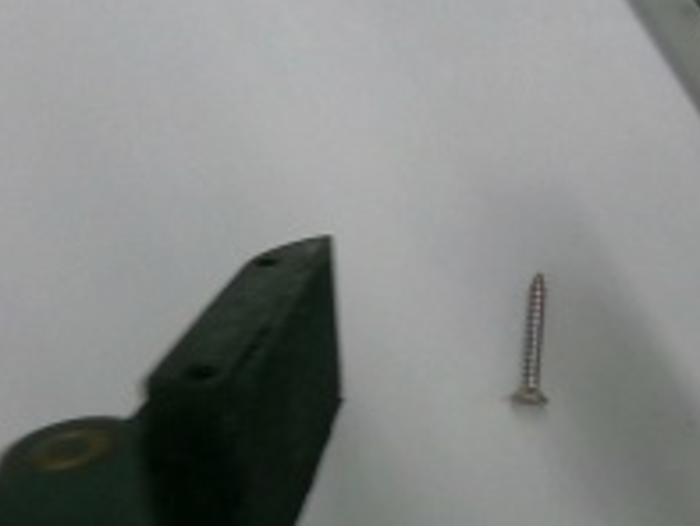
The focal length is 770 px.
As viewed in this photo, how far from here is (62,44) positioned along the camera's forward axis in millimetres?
166

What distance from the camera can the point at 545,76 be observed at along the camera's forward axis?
151 mm

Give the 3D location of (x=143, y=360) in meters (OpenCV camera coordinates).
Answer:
(-0.037, 0.018, 0.153)

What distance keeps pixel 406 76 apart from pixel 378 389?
6.2 centimetres

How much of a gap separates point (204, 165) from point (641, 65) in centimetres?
8.9

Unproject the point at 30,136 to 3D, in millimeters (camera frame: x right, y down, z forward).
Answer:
(-61, -25, 164)

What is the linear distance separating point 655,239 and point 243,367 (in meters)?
0.098

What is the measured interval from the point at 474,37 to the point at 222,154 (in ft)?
0.182

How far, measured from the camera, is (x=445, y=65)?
15.4 cm

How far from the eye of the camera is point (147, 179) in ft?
0.521

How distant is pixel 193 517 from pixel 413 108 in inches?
4.00

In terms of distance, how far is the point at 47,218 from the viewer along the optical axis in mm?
160

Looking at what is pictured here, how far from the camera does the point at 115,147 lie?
16.1 centimetres

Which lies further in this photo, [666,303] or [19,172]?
[19,172]

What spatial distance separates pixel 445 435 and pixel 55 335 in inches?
2.95

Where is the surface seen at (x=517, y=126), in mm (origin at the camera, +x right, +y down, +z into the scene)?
(33, -27, 150)

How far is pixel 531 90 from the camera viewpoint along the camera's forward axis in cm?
15.1

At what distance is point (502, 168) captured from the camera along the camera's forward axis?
0.488 ft

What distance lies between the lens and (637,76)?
148mm
